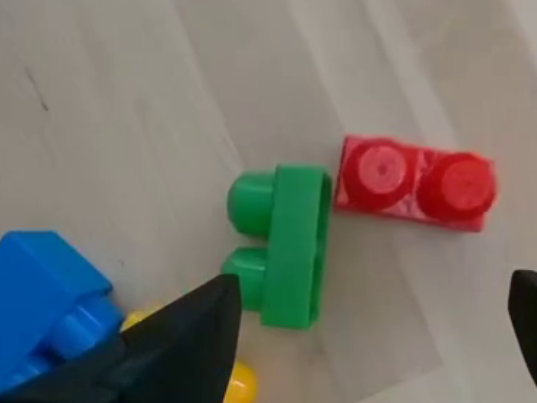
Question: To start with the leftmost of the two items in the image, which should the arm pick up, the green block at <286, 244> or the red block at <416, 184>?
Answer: The green block

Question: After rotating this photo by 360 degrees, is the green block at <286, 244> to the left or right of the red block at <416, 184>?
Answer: Left

